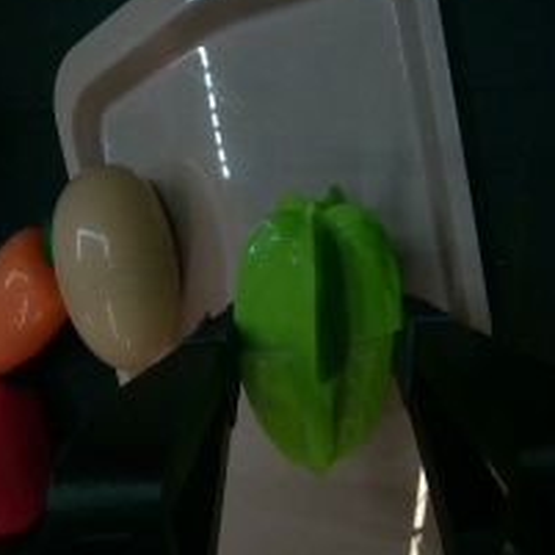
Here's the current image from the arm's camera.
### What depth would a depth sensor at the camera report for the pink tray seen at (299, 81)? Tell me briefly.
Maybe 5.8 inches.

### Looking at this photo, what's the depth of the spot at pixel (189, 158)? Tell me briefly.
Approximately 6.6 inches.

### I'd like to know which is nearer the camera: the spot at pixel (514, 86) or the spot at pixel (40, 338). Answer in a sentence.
It's the spot at pixel (514, 86).

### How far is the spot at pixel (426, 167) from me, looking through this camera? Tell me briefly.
Approximately 5.5 inches.

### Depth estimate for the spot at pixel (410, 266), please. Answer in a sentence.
The camera is 5.8 inches from the spot at pixel (410, 266).

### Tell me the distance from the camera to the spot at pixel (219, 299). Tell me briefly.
About 6.8 inches.

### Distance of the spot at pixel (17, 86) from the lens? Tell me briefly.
Around 7.5 inches.

